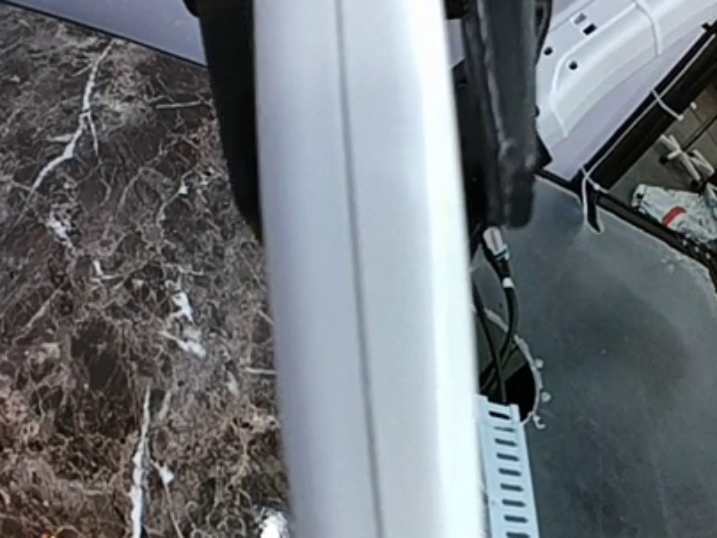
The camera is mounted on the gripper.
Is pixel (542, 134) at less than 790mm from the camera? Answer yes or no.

yes

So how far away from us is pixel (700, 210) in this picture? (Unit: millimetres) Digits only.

2998

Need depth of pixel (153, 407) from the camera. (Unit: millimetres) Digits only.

295

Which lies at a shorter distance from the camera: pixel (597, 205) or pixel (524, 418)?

pixel (524, 418)

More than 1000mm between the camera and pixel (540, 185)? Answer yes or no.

no

